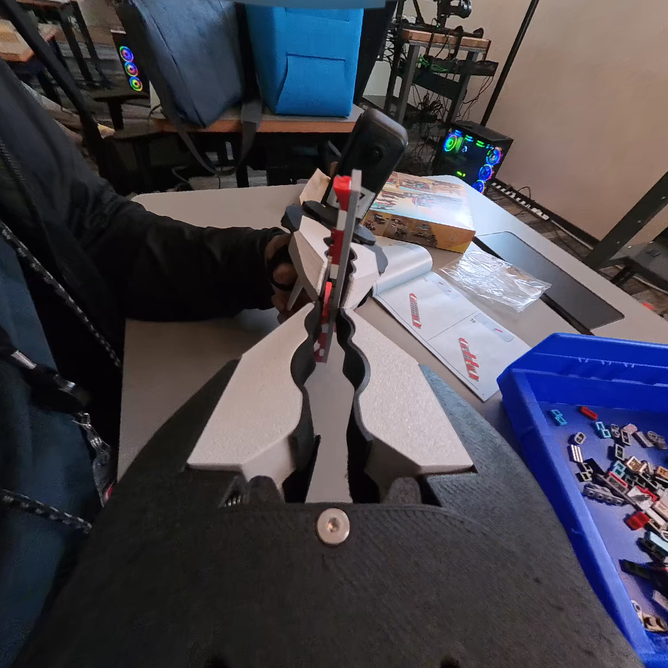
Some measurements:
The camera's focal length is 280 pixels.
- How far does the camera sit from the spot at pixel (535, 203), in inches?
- around 96 in
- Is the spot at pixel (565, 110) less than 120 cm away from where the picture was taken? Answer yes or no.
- no
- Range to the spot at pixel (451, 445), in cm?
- around 7 cm
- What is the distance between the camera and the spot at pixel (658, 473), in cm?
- around 27 cm
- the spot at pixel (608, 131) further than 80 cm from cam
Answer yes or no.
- yes
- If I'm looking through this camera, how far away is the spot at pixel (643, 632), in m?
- around 0.17 m
